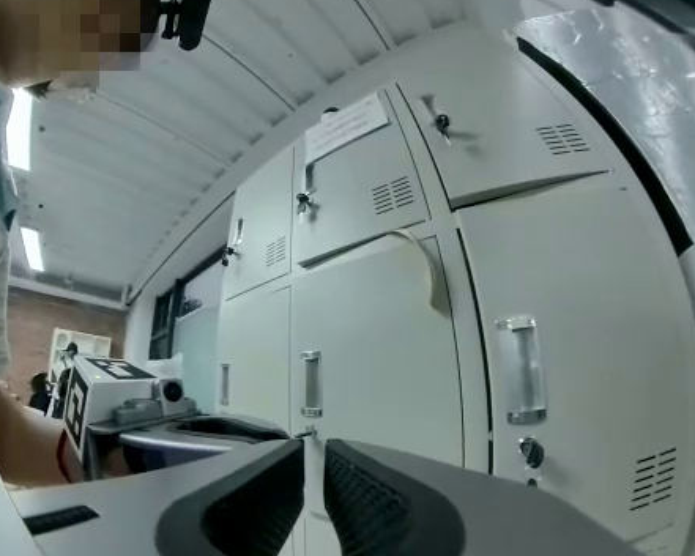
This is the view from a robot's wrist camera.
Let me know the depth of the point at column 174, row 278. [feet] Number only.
9.3
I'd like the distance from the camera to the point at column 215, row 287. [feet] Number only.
7.5
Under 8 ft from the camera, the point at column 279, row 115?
yes
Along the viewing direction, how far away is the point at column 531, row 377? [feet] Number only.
0.7
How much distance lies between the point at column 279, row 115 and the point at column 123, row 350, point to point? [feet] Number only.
14.7
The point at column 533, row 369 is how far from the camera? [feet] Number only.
0.7
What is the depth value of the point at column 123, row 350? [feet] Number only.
9.9
